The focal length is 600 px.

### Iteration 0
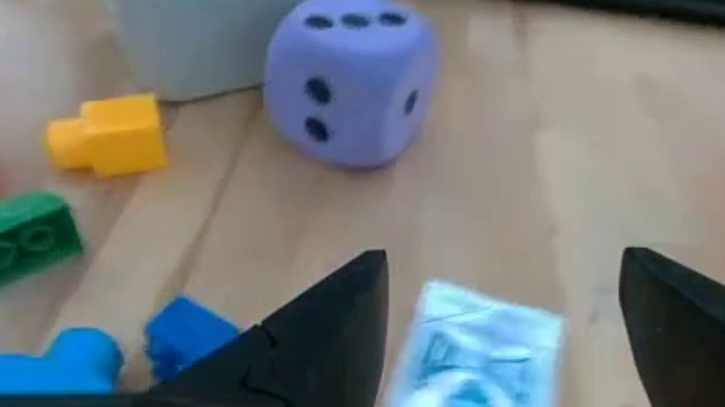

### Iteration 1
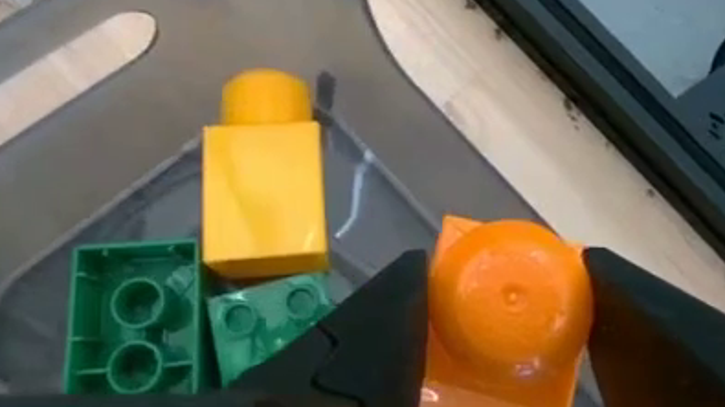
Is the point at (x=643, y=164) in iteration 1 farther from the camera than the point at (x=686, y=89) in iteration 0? No
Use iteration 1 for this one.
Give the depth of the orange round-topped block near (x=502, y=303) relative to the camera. 8.9 centimetres
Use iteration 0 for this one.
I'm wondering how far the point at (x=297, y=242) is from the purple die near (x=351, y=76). 9.3 centimetres
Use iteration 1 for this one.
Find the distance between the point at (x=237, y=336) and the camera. 15.9 centimetres
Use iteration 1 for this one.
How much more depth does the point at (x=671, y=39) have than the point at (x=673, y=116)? 99.4 centimetres
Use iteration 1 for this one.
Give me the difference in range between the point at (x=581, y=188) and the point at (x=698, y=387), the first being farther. 14.1 centimetres
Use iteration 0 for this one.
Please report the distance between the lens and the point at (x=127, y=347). 27.5 centimetres
